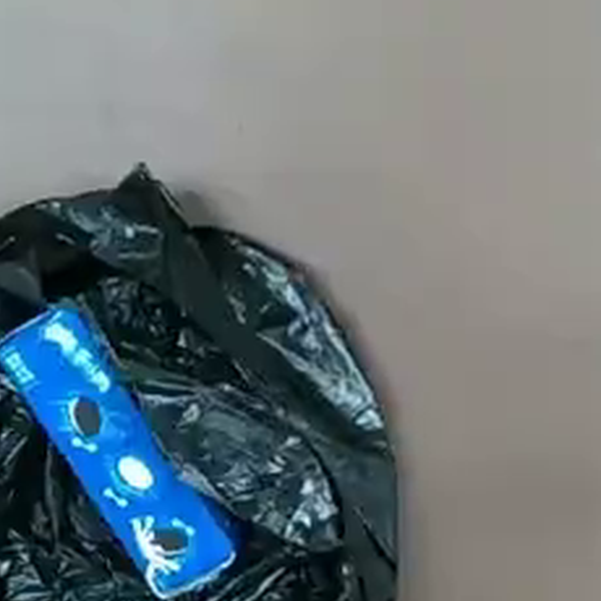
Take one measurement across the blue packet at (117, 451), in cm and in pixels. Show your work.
Physical size ≈ 17.8 cm
Edges: (30, 322), (206, 582)
Apparent size = √((206 - 30)² + (582 - 322)²) = 314 px
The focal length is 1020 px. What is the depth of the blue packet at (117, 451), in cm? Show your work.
Distance = focal length · physical size / apparent size = 1020 · 17.8 / 314 = 57.8 cm
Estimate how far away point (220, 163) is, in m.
0.600
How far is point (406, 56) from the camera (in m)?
0.589
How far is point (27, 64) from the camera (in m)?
0.585
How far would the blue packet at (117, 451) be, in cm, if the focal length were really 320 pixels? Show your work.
Distance = focal length · physical size / apparent size = 320 · 17.8 / 314 = 18.1 cm
